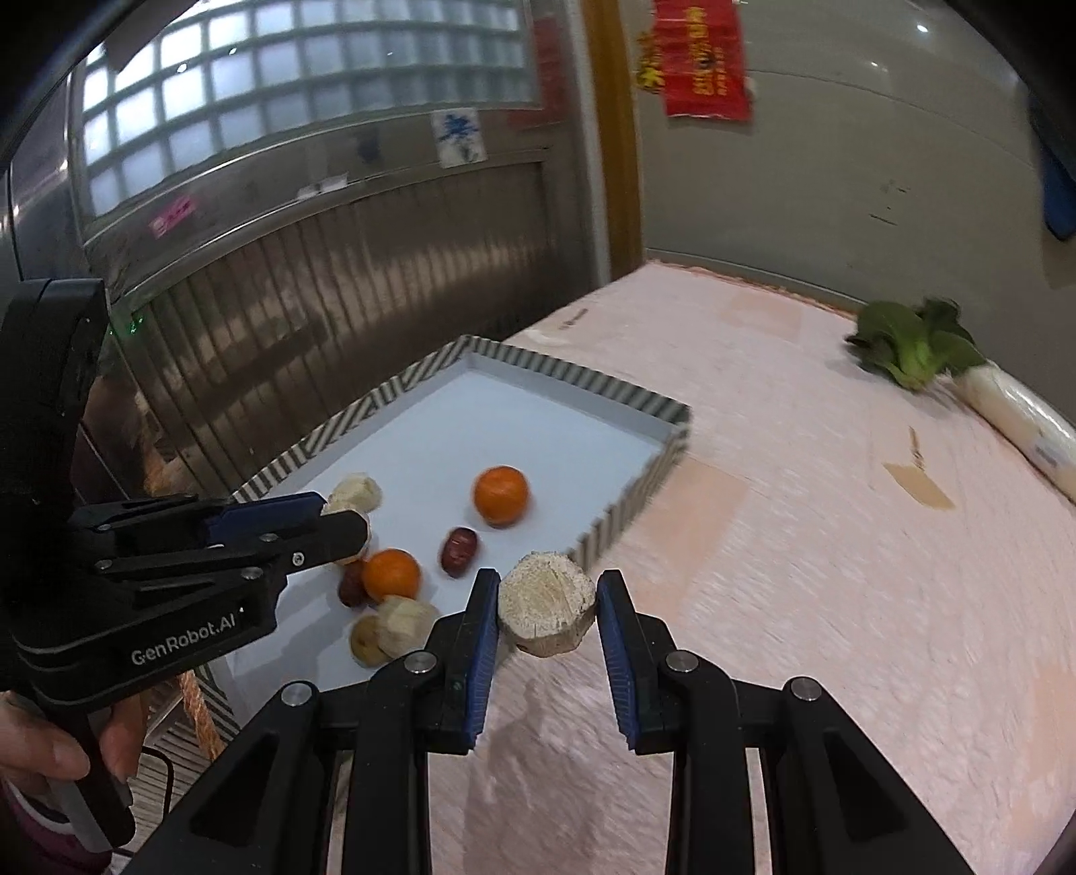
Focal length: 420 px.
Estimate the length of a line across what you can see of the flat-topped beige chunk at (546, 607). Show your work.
Actual size ≈ 3.1 cm
Edges: (545, 658), (548, 552)
Apparent size = √((548 - 545)² + (658 - 552)²) = 106 px
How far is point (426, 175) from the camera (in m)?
0.393
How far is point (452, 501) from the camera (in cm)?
26.9
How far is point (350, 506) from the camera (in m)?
0.254
